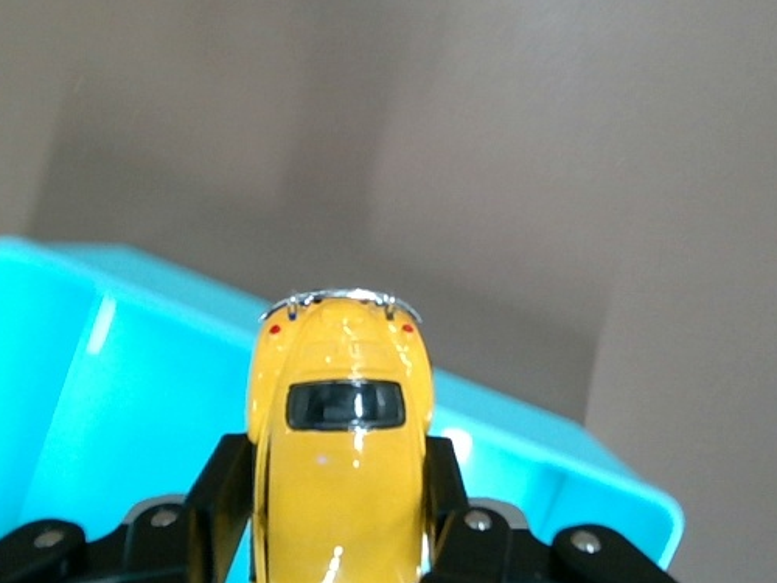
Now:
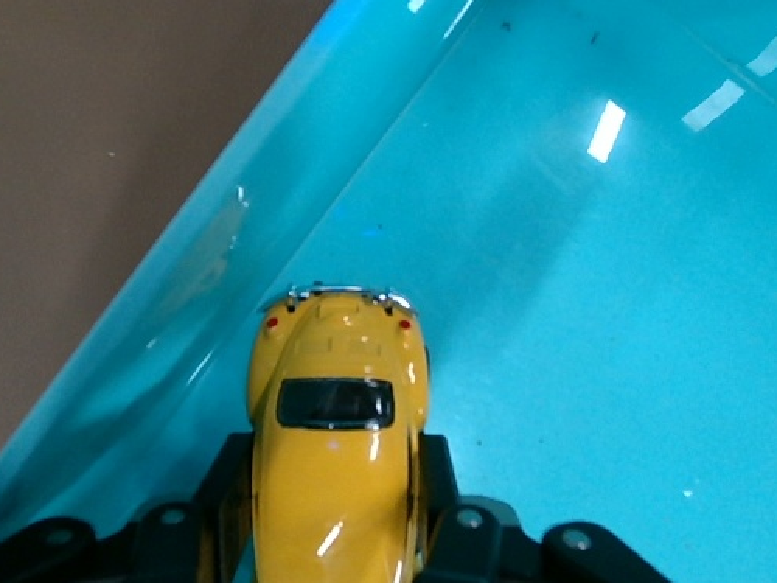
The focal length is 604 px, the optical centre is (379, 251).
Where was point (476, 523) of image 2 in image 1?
on the gripper
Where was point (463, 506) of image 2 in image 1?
on the gripper
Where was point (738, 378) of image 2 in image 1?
hidden
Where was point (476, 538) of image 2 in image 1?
on the gripper
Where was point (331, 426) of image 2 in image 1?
moved
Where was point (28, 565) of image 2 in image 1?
on the gripper
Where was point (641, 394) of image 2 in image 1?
hidden
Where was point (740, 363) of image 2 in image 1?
hidden
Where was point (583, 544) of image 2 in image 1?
on the gripper
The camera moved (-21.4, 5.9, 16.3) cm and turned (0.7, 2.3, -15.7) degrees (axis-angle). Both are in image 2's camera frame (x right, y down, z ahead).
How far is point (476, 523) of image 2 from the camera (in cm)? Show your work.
Same point in image 1: it moves with the camera, so can't triangulate
Depth ≈ 11.4 cm
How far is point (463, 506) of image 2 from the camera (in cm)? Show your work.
Same point in image 1: it moves with the camera, so can't triangulate
Depth ≈ 11.9 cm
